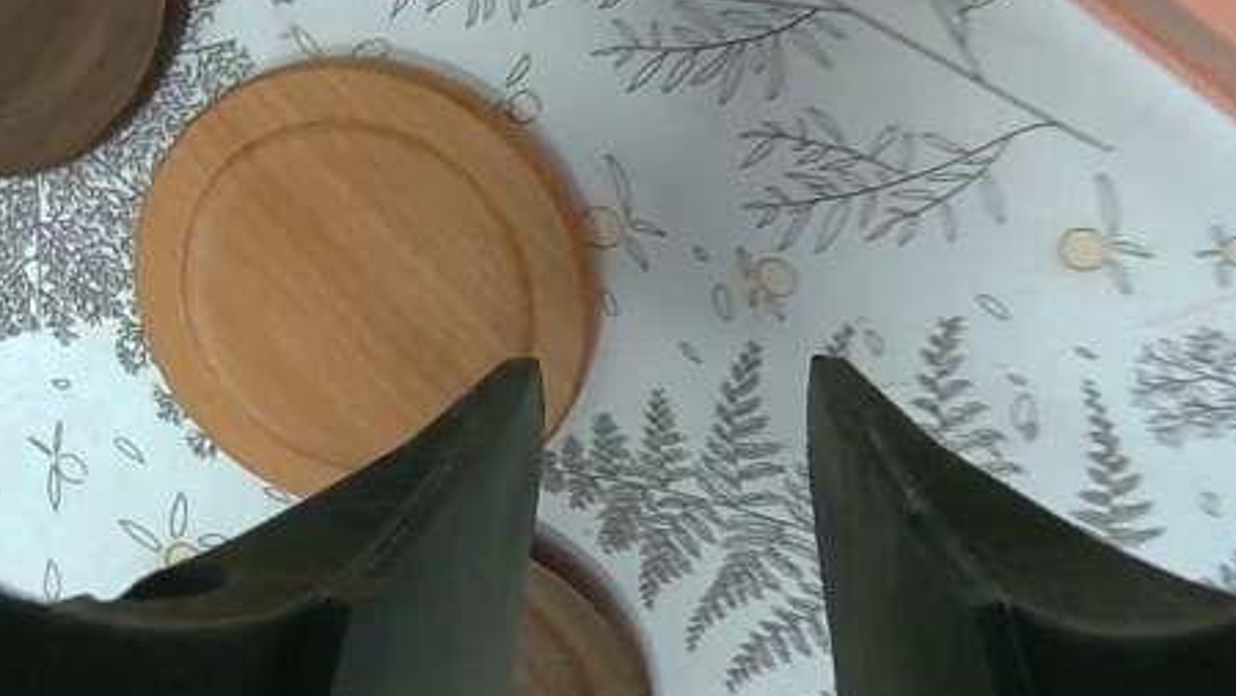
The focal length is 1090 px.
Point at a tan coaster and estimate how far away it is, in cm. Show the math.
Position in the image: (361, 240)
Edges: (143, 322), (576, 205)
Span in the image = √((576 − 143)² + (322 − 205)²) = 449 px
Real span ≈ 8.9 cm
Depth = focal length × real span / span in the image = 1090 × 8.9 / 449 = 21.6 cm
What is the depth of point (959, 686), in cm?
6.7
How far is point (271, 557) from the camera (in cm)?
7.9
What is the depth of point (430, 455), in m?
0.105
